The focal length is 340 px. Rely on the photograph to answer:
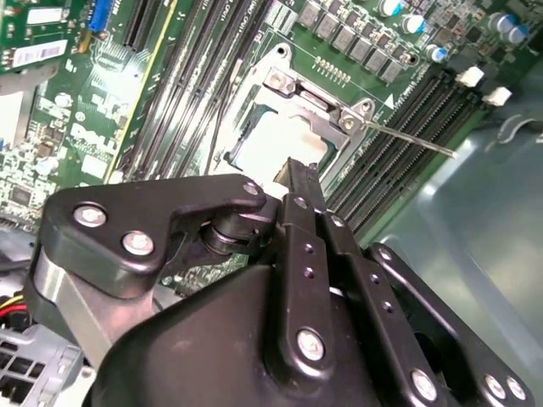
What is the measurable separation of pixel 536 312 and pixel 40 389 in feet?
0.93

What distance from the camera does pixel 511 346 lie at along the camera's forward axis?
0.13 meters

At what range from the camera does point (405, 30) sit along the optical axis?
167 millimetres

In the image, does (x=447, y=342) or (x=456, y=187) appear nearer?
(x=447, y=342)

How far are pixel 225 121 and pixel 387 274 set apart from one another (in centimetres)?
12.4

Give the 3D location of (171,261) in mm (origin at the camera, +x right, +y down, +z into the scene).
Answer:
(-28, 17, 94)

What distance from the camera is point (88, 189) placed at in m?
0.08

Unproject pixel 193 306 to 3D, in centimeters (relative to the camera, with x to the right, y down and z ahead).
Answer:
(-1.5, 2.1, 6.7)

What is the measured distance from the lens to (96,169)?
8.18 inches

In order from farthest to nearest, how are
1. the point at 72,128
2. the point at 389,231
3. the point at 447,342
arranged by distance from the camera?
the point at 389,231
the point at 72,128
the point at 447,342

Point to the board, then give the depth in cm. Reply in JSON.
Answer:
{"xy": [417, 140], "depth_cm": 19.4}

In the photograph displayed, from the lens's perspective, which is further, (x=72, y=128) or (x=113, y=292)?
(x=72, y=128)

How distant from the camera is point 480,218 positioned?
0.557 feet

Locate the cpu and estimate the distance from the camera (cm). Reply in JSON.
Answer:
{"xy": [272, 140], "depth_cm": 19.1}

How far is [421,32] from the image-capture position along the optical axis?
16.9cm

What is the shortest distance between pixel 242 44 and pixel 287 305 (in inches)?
5.72

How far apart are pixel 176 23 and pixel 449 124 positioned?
0.509 feet

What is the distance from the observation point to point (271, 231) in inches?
4.50

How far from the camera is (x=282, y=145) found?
192 mm
